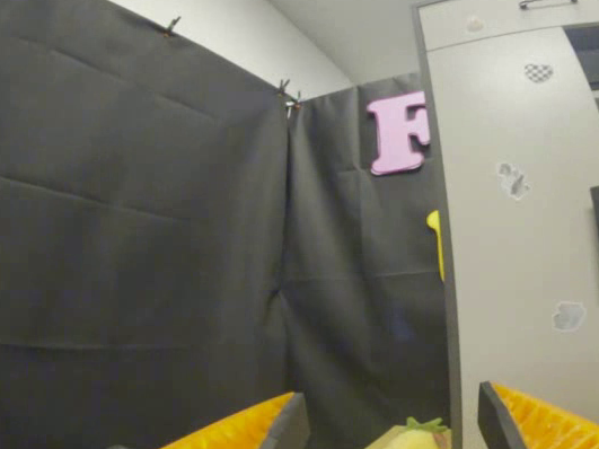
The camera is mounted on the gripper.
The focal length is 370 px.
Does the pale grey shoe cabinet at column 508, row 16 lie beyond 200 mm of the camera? yes
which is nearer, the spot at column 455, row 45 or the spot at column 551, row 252 the spot at column 551, row 252
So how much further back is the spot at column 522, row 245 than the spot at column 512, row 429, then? 311 mm
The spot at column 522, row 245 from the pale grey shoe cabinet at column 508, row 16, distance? 476 mm
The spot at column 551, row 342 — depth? 347 mm
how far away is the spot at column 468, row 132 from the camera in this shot 479 mm
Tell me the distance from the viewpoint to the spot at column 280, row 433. 112 mm
